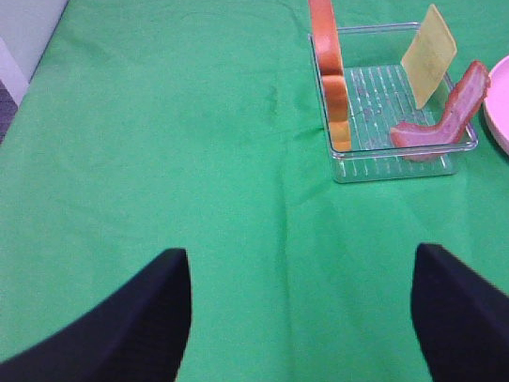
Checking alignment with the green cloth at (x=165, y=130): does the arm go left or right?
left
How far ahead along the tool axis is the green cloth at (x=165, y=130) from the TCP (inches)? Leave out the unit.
14.6
